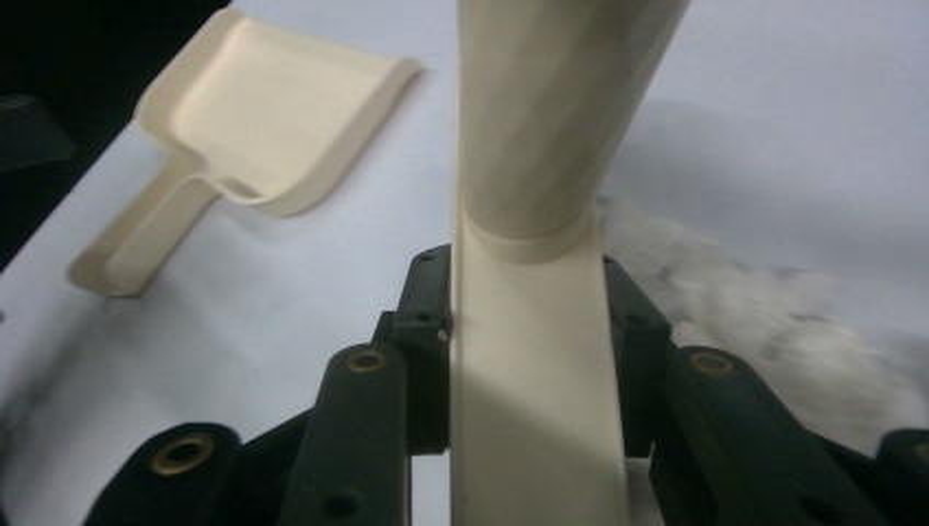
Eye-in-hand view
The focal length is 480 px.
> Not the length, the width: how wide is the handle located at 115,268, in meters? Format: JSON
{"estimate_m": 0.030}
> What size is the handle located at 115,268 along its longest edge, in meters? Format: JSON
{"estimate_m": 0.078}
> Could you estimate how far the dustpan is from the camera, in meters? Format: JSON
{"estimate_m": 0.273}
